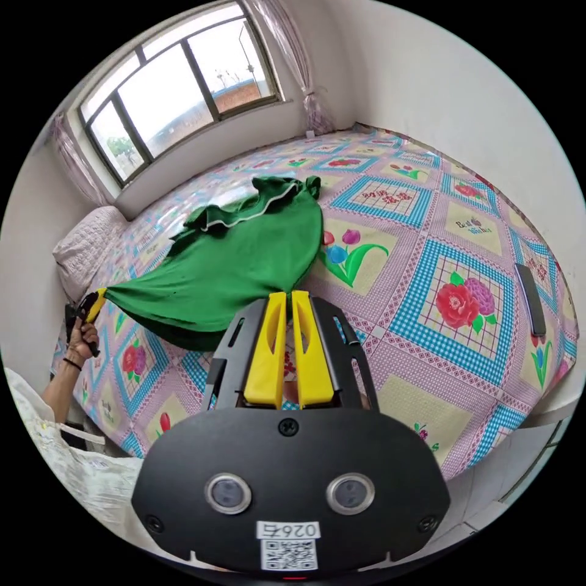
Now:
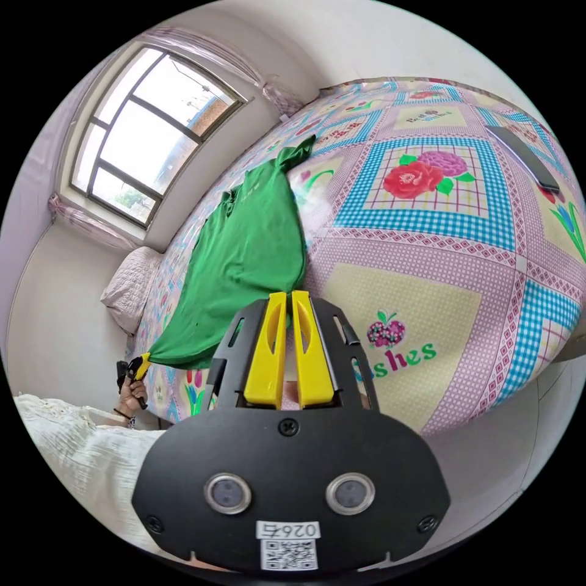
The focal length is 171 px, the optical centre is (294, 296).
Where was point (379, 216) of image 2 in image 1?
[430, 337]
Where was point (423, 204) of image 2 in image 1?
[461, 338]
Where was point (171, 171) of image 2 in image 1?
[172, 135]
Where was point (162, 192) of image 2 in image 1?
[154, 154]
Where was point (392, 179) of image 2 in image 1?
[444, 298]
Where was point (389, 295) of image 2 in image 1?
[424, 411]
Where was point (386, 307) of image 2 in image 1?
[421, 420]
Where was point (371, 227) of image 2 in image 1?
[423, 347]
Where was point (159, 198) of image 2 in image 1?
[148, 159]
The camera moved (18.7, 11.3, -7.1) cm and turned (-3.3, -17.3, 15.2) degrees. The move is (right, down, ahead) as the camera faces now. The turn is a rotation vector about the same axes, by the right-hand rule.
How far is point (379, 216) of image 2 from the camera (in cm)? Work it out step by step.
Match in image 1: (430, 337)
Lens distortion: too large to triangulate
Estimated depth ≈ 23.6 cm
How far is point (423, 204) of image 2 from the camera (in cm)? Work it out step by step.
Match in image 1: (461, 338)
Lens distortion: too large to triangulate
Estimated depth ≈ 19.3 cm
